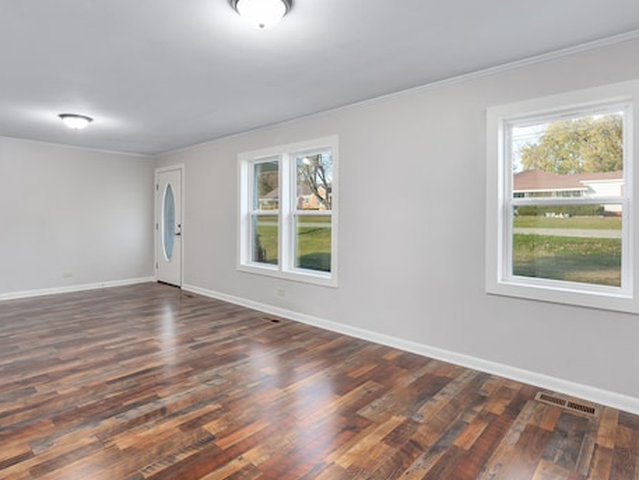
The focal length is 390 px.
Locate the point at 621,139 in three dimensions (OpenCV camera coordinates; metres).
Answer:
(2.09, -0.70, 2.85)

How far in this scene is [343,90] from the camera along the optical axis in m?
3.74

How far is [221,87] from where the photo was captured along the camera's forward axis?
11.8 feet

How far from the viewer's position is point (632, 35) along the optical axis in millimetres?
2662

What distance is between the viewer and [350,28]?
2523mm

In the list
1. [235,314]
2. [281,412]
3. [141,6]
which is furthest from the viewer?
[235,314]

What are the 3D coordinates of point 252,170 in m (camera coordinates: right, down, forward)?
(-0.98, -1.01, 5.62)

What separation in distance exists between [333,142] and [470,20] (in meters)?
2.11

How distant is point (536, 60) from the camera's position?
10.0ft

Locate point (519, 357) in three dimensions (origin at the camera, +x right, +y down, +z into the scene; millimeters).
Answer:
(1551, 913, 3221)

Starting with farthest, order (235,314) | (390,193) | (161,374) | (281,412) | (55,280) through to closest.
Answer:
(55,280) > (235,314) > (390,193) > (161,374) > (281,412)

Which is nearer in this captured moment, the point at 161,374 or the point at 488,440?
the point at 488,440

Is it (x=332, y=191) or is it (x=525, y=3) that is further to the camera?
(x=332, y=191)

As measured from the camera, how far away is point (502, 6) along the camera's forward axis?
2294mm

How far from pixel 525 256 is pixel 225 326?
310 cm

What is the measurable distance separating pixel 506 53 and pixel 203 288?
5.14m

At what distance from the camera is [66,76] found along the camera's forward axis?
322cm

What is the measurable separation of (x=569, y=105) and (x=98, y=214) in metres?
6.74

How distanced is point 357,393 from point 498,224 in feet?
5.73

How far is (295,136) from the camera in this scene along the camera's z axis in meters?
4.82

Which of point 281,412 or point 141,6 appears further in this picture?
point 281,412

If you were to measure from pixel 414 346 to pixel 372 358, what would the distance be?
1.50 ft

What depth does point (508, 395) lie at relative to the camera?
296 centimetres
